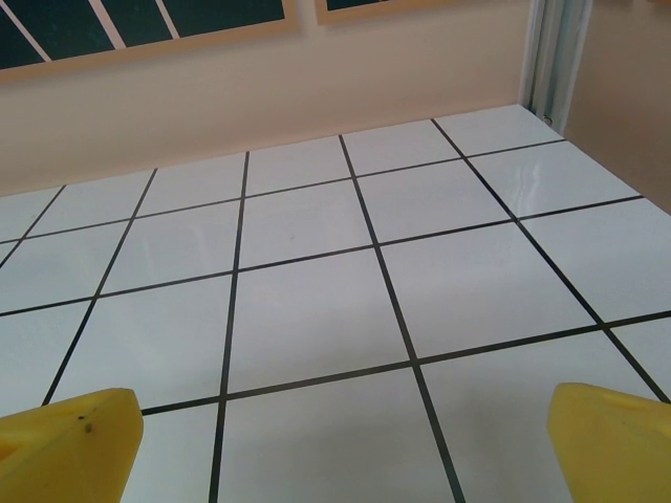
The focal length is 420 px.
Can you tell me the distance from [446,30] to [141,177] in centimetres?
35.2

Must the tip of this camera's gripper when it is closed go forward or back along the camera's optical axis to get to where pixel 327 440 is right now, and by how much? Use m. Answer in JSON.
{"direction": "forward", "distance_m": 0.093}

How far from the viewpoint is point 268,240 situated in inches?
12.24

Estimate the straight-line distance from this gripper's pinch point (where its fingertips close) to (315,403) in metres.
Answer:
0.12

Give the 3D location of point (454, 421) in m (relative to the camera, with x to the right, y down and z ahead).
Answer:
(0.054, 0.074, 0.185)

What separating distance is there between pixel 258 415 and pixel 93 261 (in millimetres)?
207

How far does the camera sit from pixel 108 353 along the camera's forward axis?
0.802 ft

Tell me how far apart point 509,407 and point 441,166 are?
9.05 inches

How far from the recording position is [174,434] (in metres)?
0.20

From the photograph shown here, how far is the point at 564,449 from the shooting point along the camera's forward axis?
88 mm

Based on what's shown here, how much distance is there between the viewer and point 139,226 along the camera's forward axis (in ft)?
1.16

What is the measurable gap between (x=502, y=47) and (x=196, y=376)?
0.44 m

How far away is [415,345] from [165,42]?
37.9 centimetres

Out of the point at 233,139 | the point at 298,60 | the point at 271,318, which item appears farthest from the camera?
the point at 233,139

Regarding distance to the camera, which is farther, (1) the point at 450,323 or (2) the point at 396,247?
(2) the point at 396,247

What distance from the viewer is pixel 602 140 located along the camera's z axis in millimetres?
397

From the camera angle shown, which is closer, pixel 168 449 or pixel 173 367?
pixel 168 449

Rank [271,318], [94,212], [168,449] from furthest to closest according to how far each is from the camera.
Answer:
[94,212] → [271,318] → [168,449]

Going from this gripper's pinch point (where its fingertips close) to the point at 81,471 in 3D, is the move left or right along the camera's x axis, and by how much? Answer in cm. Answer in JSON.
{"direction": "left", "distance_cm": 4.8}

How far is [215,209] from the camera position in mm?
357

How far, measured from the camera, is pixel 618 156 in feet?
1.24

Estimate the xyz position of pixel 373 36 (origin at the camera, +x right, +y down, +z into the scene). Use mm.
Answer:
(40, -225, 421)

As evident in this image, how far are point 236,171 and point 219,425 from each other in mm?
269

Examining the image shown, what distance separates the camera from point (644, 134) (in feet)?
1.13

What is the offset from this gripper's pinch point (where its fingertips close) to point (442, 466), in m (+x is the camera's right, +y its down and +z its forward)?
(0.043, 0.053, 0.078)

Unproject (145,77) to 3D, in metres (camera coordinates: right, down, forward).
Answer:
(-0.194, -0.182, 0.419)

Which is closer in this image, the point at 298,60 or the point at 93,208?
the point at 93,208
